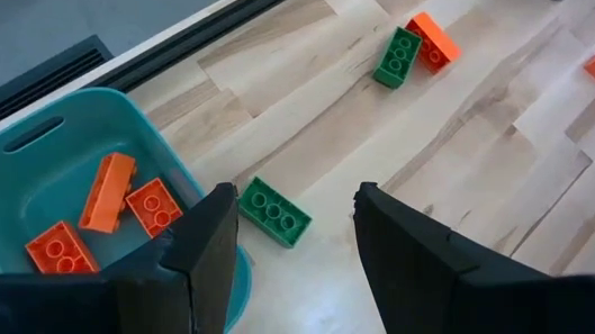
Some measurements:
1. To shift a zoomed-in viewing window from the orange brick at <439, 52> over to the small green block at <267, 208>, would the window move right or left?
left
2. If this image were displayed normally, would the orange block at <152, 204> show up on the right or left half?
left
3. A sideways reach starts at the small green block at <267, 208> and ends at the orange brick at <439, 52>. Which image direction is that, right or left?
right
4. A hand reaching in from which edge of the photo is more likely to knock the teal bin at <15, 187>, left or right?
left
5. Is a small leftward camera yaw a good way to centre the teal bin at <15, 187>?
yes
